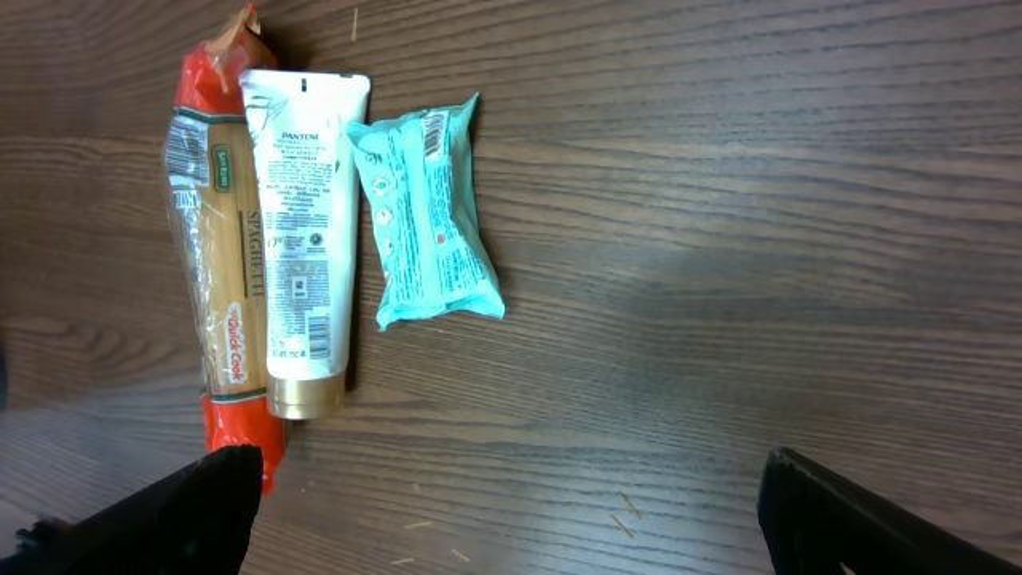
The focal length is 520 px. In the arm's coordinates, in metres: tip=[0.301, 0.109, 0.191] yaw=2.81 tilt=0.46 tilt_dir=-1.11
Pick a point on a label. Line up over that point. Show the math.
Label: at (232, 318)
Spot straight below the gripper: (630, 311)
Offset right in the picture ≈ -0.238 m
Offset up in the picture ≈ -0.013 m
Picture right, in the arm's axes = (cos(yaw), sin(yaw)) = (cos(2.81), sin(2.81)) = (-0.946, 0.326)
Picture up, in the arm's axes = (-sin(yaw), cos(yaw)) = (-0.326, -0.946)
Move = offset right × picture right + offset up × picture up = -0.238 × (-0.946, 0.326) + (-0.013) × (-0.326, -0.946) = (0.229, -0.065) m
New position = tip + move = (0.301, 0.109) + (0.229, -0.065) = (0.530, 0.044) m
Distance to move = √(0.229² + (-0.065)²) = 0.238 m
Lined up already (within 0.02 m)? 0.238 ≥ 0.02, so no
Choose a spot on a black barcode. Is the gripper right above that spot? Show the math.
Black barcode: at (186, 157)
Spot straight below the gripper: (630, 311)
Offset right in the picture ≈ -0.258 m
Offset up in the picture ≈ 0.086 m
Picture right, in the arm's axes = (cos(yaw), sin(yaw)) = (cos(2.81), sin(2.81)) = (-0.946, 0.326)
Picture up, in the arm's axes = (-sin(yaw), cos(yaw)) = (-0.326, -0.946)
Move = offset right × picture right + offset up × picture up = -0.258 × (-0.946, 0.326) + 0.086 × (-0.326, -0.946) = (0.216, -0.165) m
New position = tip + move = (0.301, 0.109) + (0.216, -0.165) = (0.517, -0.056) m
Distance to move = √(0.216² + (-0.165)²) = 0.272 m
Lined up (within 0.02 m)? 0.272 ≥ 0.02, so no
